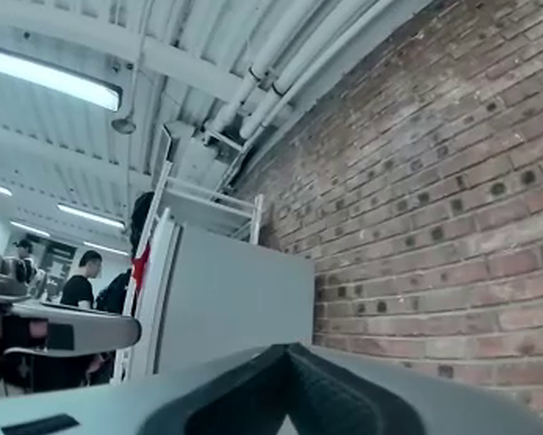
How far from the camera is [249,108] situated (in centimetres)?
166.7

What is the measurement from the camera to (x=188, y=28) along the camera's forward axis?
1352 millimetres

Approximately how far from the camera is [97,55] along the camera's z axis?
4.813 ft

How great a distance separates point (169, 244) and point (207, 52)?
5.193 ft

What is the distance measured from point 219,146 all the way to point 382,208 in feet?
5.279

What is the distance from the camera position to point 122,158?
8.994 feet

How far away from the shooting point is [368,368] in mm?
75

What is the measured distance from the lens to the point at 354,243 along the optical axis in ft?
2.637

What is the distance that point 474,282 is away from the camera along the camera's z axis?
1.380 feet

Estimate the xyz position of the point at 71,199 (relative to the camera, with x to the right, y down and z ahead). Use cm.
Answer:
(-361.2, -35.4, 357.1)

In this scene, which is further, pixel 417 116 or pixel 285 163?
pixel 285 163

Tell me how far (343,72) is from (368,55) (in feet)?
0.601

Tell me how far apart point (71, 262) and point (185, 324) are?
4.944 metres

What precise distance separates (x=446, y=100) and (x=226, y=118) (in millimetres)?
1355

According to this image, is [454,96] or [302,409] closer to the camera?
[302,409]

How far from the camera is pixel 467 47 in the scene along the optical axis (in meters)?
0.547

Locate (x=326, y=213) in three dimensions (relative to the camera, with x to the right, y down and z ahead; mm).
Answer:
(235, -18, 994)

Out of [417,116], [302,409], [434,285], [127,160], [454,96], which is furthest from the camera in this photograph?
[127,160]

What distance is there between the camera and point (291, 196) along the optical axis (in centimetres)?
130.8

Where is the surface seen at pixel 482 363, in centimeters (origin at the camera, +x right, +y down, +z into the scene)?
(45.0, 31.2, 34.0)

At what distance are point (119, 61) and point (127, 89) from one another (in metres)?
0.281

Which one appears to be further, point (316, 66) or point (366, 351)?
point (316, 66)

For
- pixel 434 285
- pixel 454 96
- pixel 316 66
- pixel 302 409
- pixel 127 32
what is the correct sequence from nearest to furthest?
pixel 302 409, pixel 434 285, pixel 454 96, pixel 316 66, pixel 127 32
